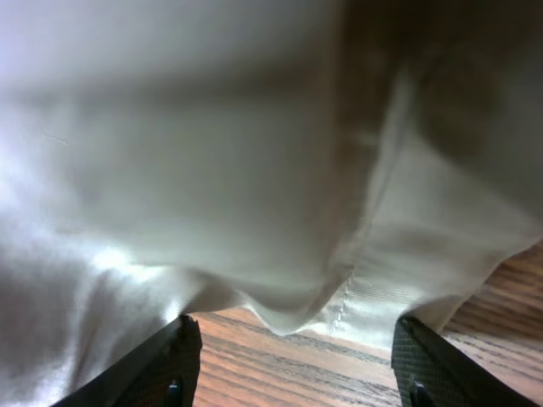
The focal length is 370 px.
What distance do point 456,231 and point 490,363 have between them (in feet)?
0.15

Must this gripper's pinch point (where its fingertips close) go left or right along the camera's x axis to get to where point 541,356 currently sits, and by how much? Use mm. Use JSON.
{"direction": "right", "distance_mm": 61}

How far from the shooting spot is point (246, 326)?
12.2cm

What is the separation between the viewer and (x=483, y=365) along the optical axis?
93mm

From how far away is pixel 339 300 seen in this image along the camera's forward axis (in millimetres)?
97

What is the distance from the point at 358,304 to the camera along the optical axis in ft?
0.31

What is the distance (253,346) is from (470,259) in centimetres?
7.8

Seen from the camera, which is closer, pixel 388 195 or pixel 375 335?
pixel 388 195

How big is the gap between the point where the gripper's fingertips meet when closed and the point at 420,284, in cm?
3.4

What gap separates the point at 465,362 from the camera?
0.211 ft

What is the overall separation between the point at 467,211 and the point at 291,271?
0.04m

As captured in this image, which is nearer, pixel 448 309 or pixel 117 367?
pixel 117 367

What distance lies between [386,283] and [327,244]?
0.02 m

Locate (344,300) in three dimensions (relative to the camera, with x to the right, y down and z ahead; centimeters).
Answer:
(2.0, 2.6, 9.6)

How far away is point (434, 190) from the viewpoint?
0.07 metres

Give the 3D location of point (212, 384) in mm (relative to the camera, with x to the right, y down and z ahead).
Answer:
(-23, 72, 148)

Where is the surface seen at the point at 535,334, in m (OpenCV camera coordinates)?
(0.064, 0.032, 0.084)

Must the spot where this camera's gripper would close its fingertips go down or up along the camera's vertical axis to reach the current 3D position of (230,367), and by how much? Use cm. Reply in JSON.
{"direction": "down", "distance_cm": 2.7}

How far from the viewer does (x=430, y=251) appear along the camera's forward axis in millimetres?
79

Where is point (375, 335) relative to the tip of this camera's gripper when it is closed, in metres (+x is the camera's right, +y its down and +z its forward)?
(0.023, 0.002, 0.006)

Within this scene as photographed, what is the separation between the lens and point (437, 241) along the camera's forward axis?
0.08 meters

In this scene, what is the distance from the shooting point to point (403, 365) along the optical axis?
0.285 ft

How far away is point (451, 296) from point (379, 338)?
2.6 centimetres

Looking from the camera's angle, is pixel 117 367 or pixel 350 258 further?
pixel 350 258
